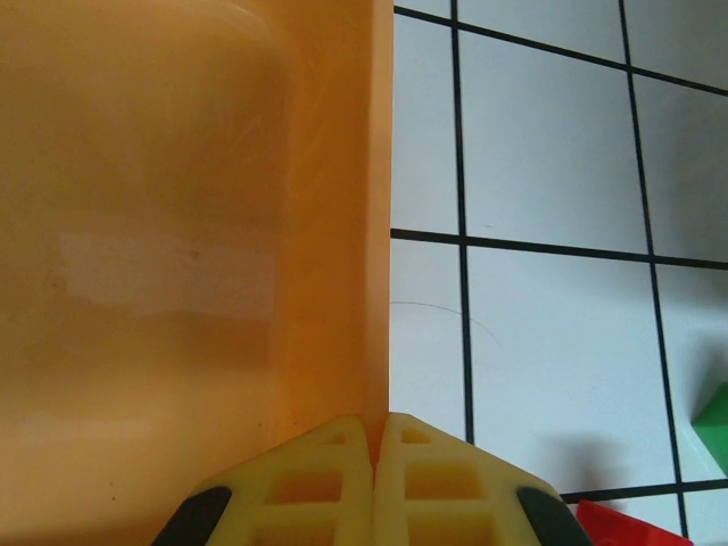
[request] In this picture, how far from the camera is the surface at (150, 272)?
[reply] The surface at (150, 272) is at a depth of 138 millimetres.
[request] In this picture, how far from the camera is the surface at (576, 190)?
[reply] The surface at (576, 190) is at a depth of 200 millimetres.
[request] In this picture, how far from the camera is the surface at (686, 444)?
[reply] The surface at (686, 444) is at a depth of 193 millimetres.
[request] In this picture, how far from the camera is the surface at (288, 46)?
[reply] The surface at (288, 46) is at a depth of 159 millimetres.
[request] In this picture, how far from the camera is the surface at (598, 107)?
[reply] The surface at (598, 107) is at a depth of 214 millimetres.
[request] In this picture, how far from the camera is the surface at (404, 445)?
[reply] The surface at (404, 445) is at a depth of 77 millimetres.
